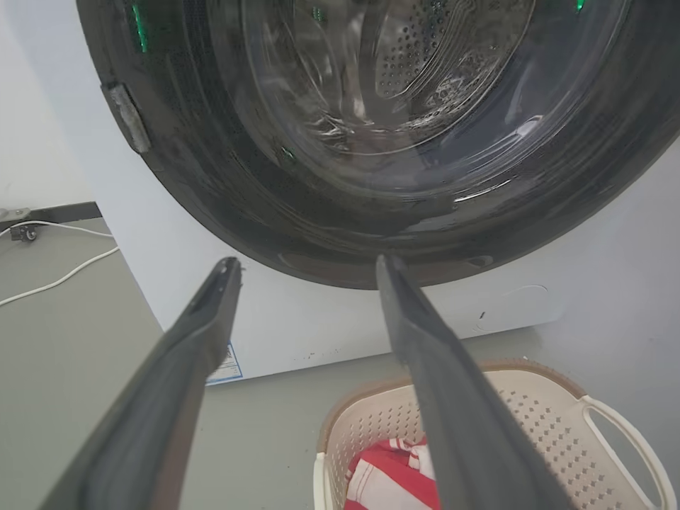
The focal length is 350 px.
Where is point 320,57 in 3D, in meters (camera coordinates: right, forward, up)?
(-0.017, 0.295, 0.173)

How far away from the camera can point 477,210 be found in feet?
1.221

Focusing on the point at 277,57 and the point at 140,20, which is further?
the point at 277,57

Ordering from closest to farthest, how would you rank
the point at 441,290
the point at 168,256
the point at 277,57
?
the point at 277,57
the point at 168,256
the point at 441,290

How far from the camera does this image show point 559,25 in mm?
307

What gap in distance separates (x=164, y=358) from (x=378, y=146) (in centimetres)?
33.3

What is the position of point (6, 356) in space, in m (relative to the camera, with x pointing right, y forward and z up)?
(-0.650, 0.618, -0.201)

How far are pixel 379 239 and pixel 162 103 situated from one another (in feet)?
0.765

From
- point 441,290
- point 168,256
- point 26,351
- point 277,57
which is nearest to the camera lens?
point 277,57

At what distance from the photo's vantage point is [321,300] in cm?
45.4

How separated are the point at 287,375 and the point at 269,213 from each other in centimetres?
35.7

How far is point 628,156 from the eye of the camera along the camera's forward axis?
0.341 meters

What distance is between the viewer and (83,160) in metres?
0.268

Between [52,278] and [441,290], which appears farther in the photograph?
[52,278]

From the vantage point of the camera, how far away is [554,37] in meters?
0.314

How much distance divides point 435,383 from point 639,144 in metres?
0.397

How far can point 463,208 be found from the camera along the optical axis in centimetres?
37.1

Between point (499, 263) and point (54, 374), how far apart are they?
0.754m

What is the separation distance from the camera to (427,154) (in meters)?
0.375

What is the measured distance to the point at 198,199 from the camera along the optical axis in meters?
0.282

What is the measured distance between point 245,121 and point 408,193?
0.592 feet

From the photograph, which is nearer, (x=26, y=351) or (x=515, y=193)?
(x=515, y=193)

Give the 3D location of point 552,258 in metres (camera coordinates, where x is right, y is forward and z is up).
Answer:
(0.296, 0.502, -0.005)
